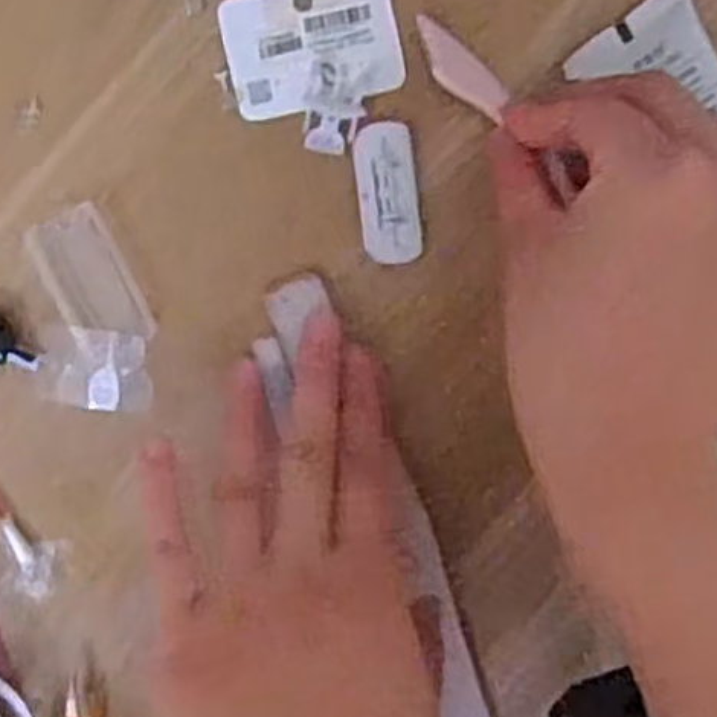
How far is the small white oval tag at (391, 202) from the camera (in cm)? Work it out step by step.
Opposite edges: (377, 120), (397, 267)
Real size ≈ 4.8 cm
Size in pixels = √((397 - 377)² + (267 - 120)²) = 148 px
Focal length ≈ 1110 px
Distance = focal length × real size / size in pixels = 1110 × 4.8 / 148 = 36.0 cm
